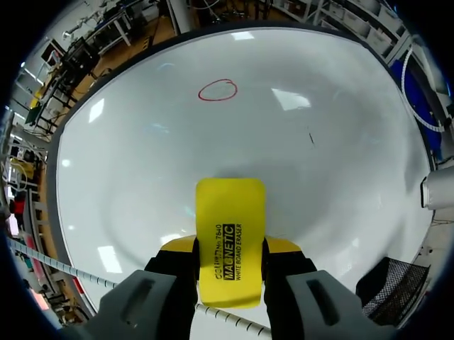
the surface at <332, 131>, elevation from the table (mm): 0
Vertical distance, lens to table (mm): 129
